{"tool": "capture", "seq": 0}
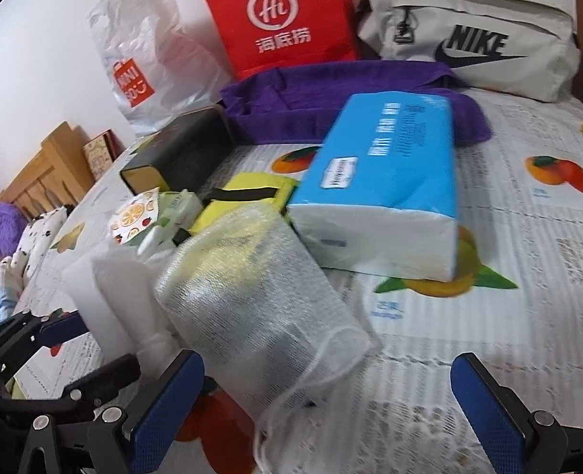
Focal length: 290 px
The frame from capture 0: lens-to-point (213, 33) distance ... 0.496 metres.
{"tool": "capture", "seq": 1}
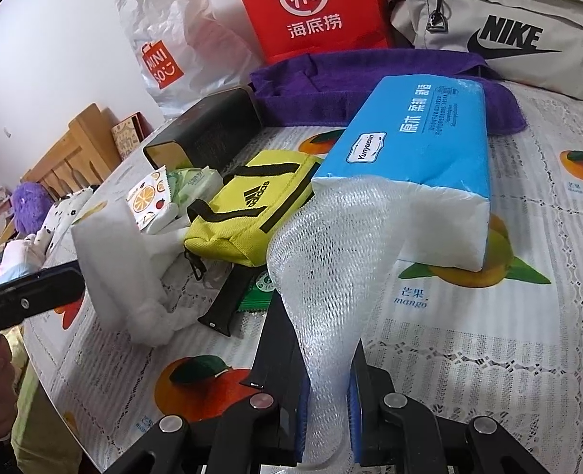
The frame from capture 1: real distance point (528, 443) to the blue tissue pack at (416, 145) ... 0.149 metres.
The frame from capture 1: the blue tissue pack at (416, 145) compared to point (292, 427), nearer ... Point (292, 427).
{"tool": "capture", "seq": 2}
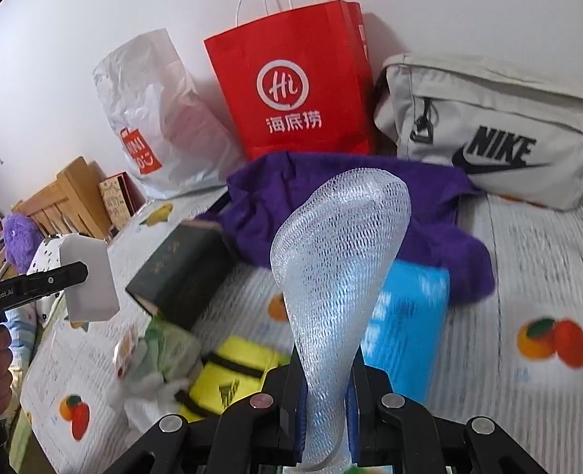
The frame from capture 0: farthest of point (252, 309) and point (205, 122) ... Point (205, 122).
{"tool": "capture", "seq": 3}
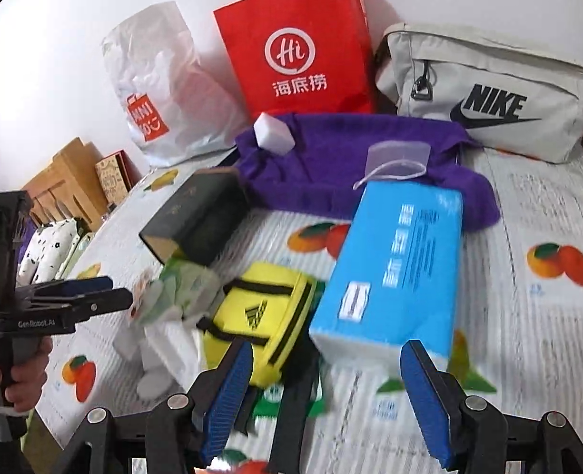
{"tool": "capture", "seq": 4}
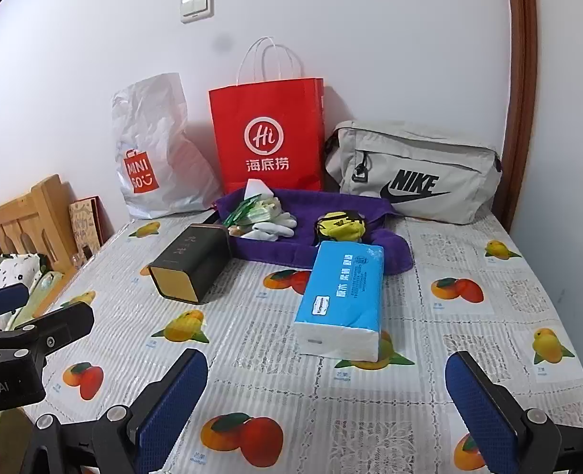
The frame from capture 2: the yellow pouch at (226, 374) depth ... 0.221 metres.
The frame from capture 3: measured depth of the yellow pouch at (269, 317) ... 0.216 metres.
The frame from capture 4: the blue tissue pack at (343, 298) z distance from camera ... 0.303 metres.
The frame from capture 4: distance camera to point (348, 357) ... 0.296 metres.
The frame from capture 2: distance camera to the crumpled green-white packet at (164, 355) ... 0.248 metres.
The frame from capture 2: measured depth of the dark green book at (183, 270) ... 0.294 metres.
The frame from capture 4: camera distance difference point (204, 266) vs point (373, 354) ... 0.127 metres.
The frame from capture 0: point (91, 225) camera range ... 0.366 metres.
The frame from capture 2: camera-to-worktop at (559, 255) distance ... 0.231 metres.
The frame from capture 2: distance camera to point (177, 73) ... 0.424 metres.
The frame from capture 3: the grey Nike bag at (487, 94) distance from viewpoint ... 0.303 metres.
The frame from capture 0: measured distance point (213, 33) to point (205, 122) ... 0.370 metres.
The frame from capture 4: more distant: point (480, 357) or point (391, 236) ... Point (391, 236).
